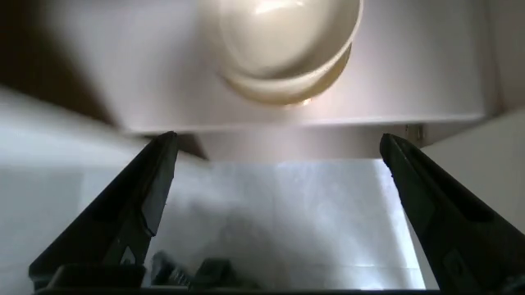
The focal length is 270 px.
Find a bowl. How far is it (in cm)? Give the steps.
Location: (280, 40)
Edges: (208, 52), (347, 52)
Span in pixels = 347 - 208 = 139 px
Physical span ≈ 13.0 cm
Depth = focal length · physical span / span in pixels = 270 · 13.0 / 139 = 25.3 cm
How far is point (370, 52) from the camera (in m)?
0.270
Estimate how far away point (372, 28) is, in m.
0.267
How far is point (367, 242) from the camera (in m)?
0.621
